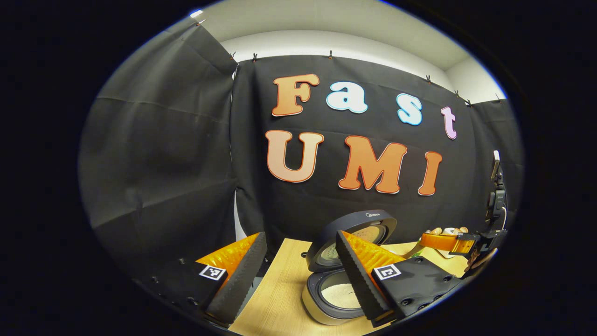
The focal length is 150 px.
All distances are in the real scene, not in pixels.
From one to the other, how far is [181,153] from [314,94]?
77.7cm

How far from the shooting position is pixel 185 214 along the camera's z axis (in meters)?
0.490

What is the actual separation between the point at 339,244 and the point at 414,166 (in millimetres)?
827

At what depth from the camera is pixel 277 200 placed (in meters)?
0.895

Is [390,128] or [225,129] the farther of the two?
[225,129]

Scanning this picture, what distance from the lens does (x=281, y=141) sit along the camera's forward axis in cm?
83.6

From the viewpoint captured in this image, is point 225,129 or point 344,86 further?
point 225,129

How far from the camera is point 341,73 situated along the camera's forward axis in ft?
2.339

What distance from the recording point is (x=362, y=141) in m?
0.722

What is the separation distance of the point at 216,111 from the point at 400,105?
109.3 centimetres

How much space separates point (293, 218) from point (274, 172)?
0.341 metres

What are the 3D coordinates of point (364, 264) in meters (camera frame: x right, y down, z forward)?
(0.049, 0.079, 0.081)

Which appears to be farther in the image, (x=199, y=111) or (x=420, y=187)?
(x=420, y=187)

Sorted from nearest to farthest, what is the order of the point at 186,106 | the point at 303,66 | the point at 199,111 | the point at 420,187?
the point at 186,106
the point at 199,111
the point at 420,187
the point at 303,66

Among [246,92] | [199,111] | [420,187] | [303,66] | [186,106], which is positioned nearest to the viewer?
[186,106]

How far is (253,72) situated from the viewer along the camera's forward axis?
0.818 metres

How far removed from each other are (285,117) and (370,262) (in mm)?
856

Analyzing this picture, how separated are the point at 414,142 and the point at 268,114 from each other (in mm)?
894

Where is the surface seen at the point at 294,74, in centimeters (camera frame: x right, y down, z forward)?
(-2.7, -69.8, 77.2)

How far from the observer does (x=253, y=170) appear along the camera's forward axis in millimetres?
929

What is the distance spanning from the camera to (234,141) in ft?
2.882

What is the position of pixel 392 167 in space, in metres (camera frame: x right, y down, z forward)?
(0.513, -0.015, 0.697)

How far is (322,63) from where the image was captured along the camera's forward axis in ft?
2.388
